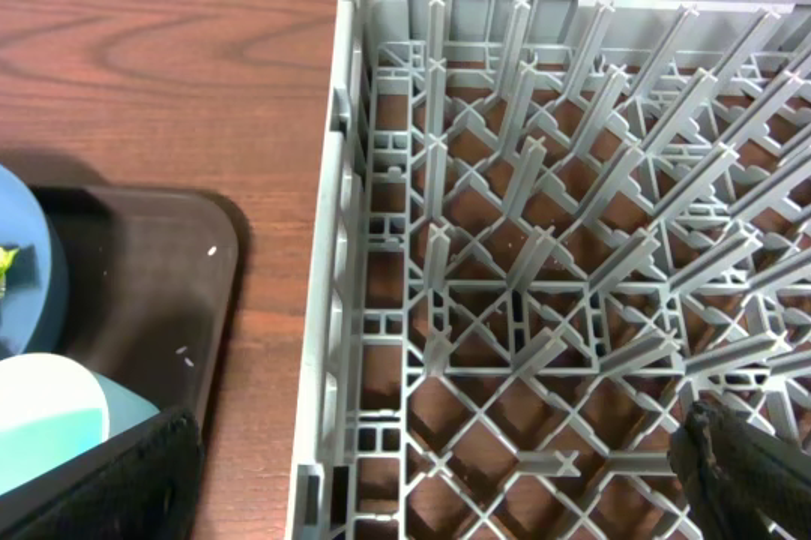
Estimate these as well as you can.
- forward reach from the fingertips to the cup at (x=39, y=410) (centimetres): 10.7
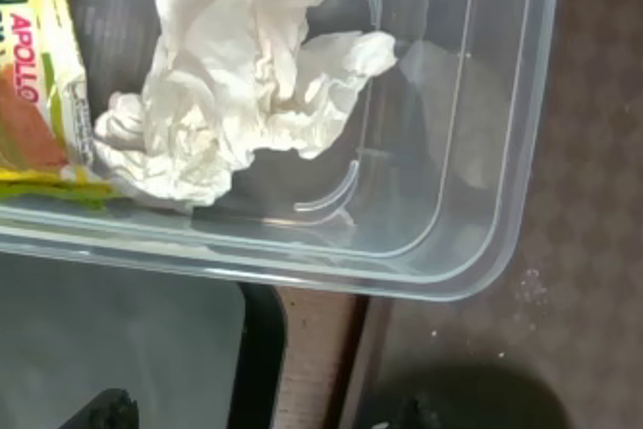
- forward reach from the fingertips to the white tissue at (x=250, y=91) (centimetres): 12.8
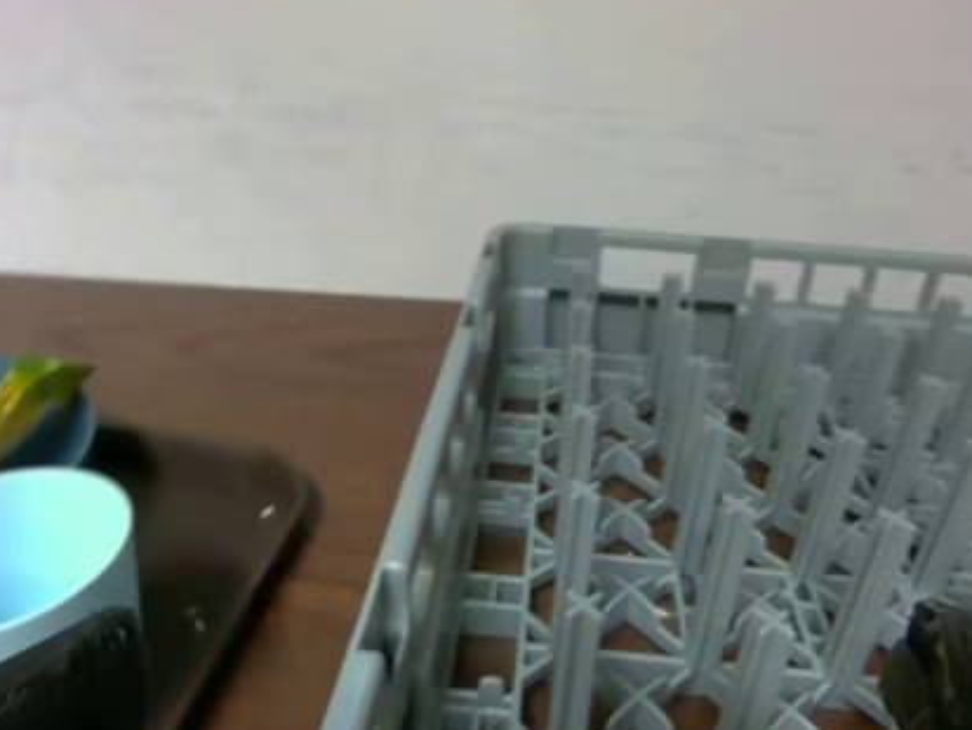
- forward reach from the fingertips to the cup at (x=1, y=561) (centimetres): 13.8
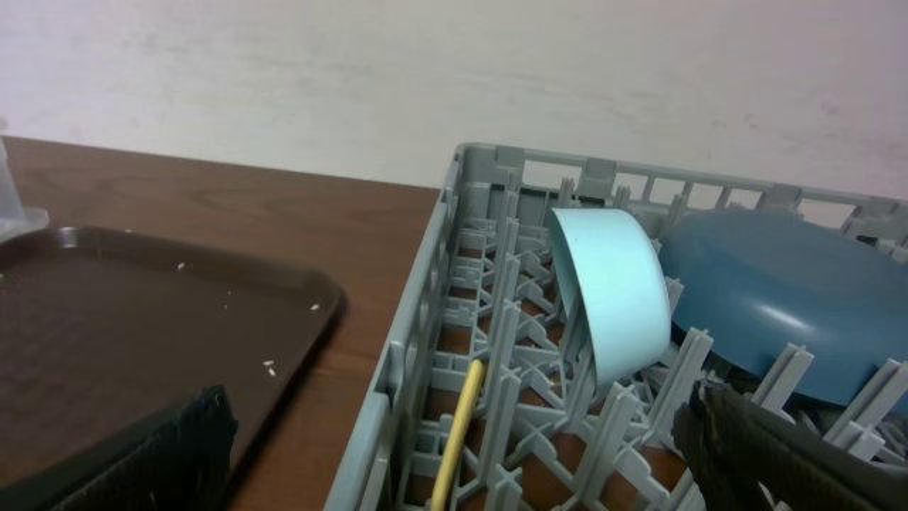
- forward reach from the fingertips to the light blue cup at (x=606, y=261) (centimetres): 15.5
